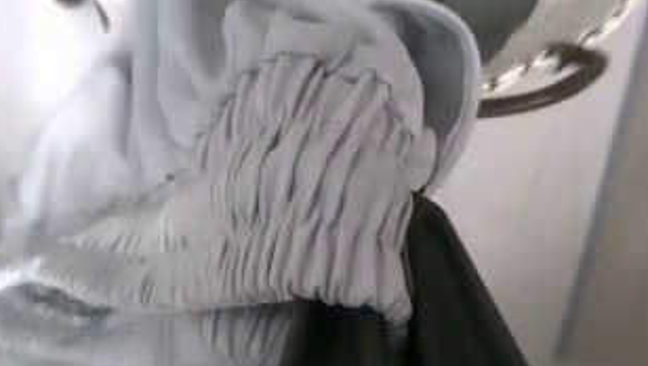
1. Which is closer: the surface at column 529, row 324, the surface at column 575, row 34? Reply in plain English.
That's the surface at column 575, row 34.
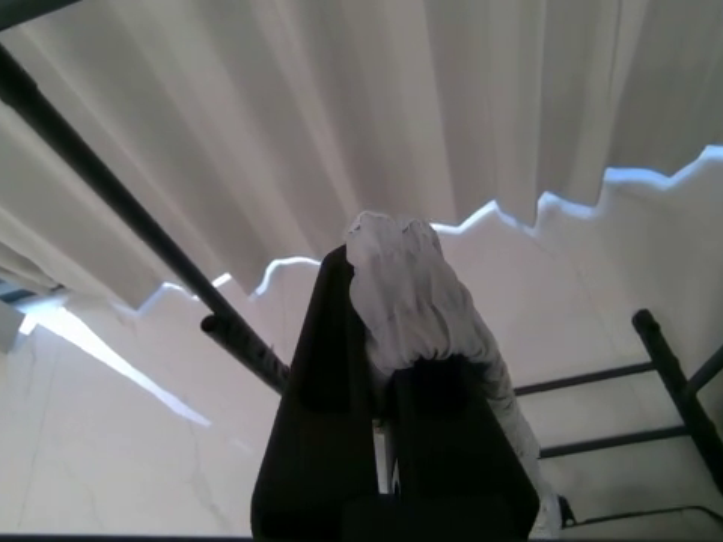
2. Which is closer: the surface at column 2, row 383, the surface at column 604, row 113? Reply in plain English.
That's the surface at column 604, row 113.
